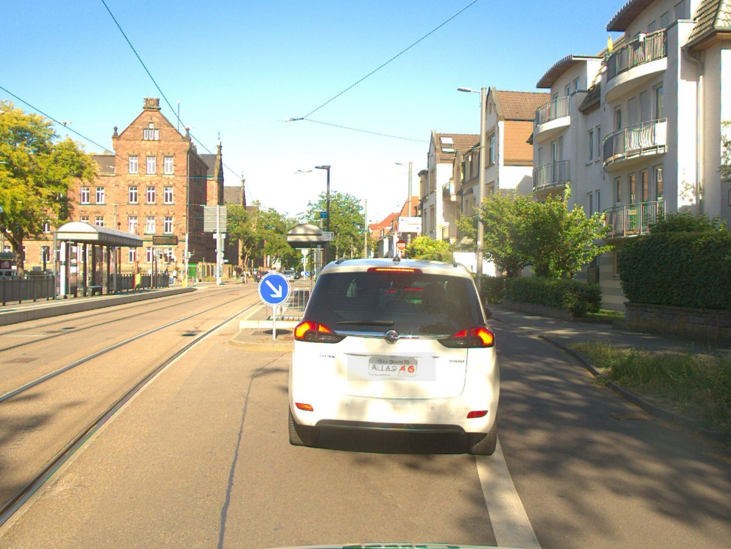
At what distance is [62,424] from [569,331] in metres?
14.4

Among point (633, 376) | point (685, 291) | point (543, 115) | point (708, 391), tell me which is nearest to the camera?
point (708, 391)

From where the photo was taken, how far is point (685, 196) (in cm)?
2497

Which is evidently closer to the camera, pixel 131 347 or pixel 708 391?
pixel 708 391

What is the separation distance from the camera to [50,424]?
7.35 m

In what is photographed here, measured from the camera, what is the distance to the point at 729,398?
787 centimetres

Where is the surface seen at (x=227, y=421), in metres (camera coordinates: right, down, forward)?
(-1.40, 1.41, 7.49)

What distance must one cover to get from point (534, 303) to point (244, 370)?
58.1 ft

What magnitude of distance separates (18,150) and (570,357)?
162 feet

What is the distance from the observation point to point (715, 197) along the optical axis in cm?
2391

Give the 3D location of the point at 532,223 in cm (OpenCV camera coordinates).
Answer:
(661, -193, 2921)

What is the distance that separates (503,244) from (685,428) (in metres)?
27.2

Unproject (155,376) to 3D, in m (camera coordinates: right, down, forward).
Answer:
(-3.14, 1.45, 11.00)

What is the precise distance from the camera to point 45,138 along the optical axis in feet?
189

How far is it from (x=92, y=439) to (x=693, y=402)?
655cm

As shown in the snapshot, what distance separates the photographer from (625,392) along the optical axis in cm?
1017

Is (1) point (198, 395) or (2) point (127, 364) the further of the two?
(2) point (127, 364)

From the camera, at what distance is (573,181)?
115ft

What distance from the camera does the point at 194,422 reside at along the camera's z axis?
748cm

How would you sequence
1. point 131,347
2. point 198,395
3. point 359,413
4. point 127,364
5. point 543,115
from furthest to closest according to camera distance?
point 543,115 > point 131,347 > point 127,364 > point 198,395 > point 359,413

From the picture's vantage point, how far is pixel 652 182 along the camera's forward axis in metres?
27.0

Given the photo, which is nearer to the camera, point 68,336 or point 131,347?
point 131,347

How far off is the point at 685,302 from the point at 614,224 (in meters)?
12.2
